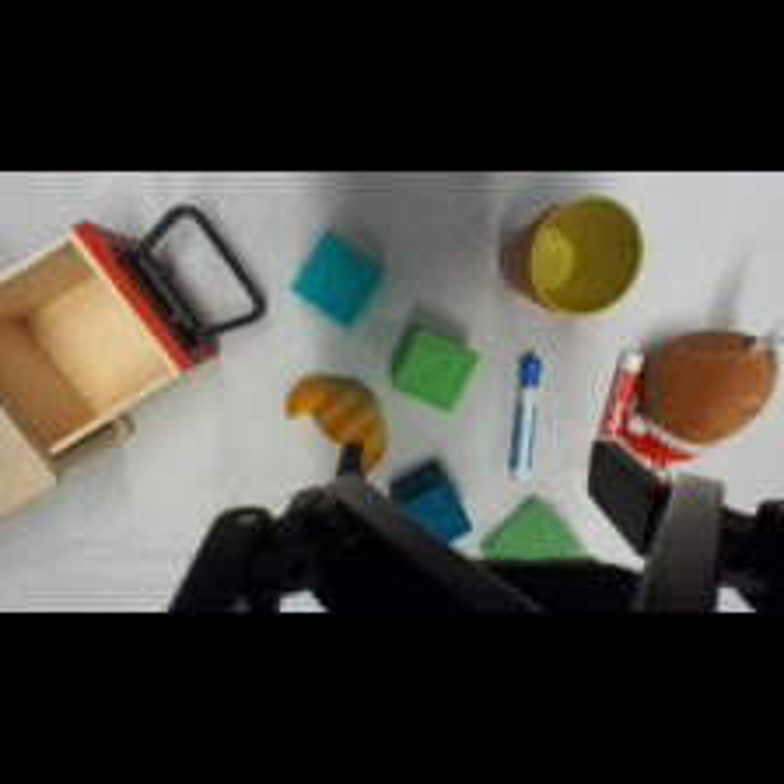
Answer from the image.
(1) Which side edge of the image does the handle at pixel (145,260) manage to be nearer to than the orange pastry-shaped toy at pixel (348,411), right or left?
1) right
2) left
Solution: 2
(2) If you stuck a marker halfway between the orange pastry-shaped toy and the handle, which side of the marker would the handle be on, left or right?
1) right
2) left
Solution: 2
